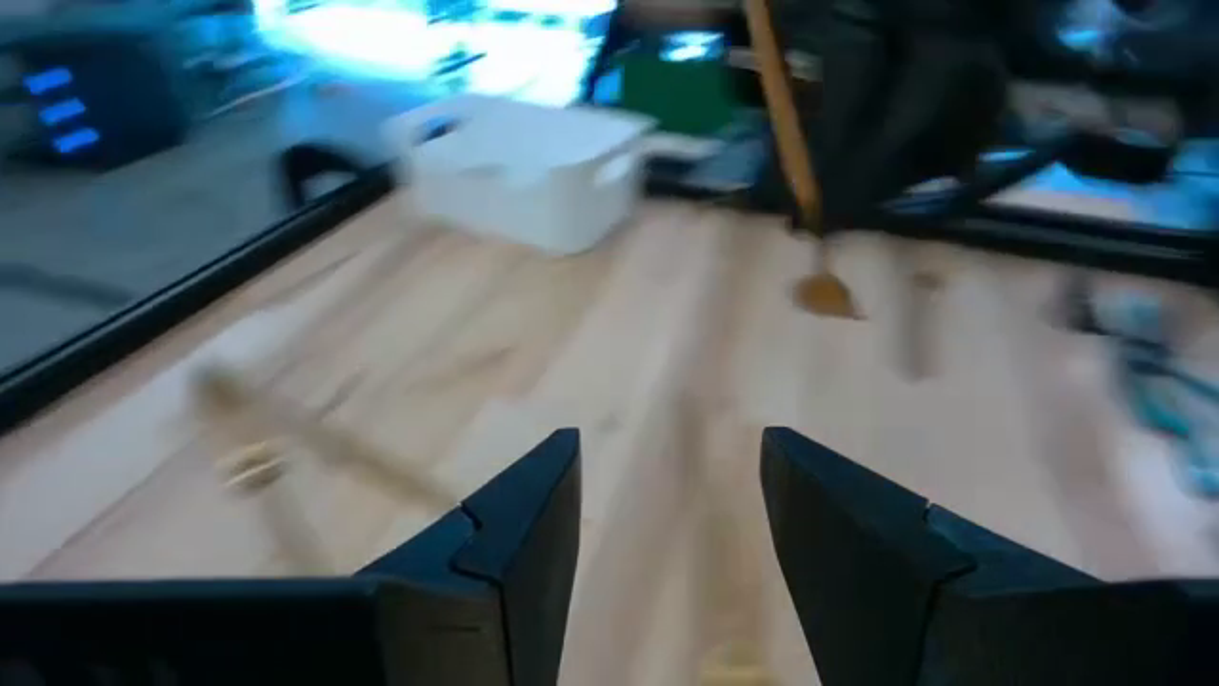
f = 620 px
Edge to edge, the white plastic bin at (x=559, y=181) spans two hundred nine millimetres.
